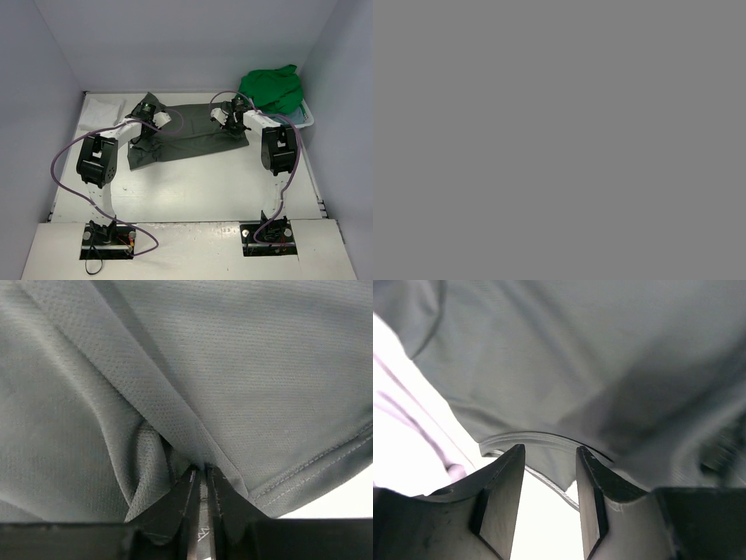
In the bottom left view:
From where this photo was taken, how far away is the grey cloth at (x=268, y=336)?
5 inches

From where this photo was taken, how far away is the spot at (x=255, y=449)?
6 inches

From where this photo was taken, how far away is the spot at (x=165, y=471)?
6 inches

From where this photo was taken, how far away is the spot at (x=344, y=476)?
7 inches

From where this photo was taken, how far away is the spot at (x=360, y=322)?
6 inches

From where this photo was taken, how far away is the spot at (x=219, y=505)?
4 inches

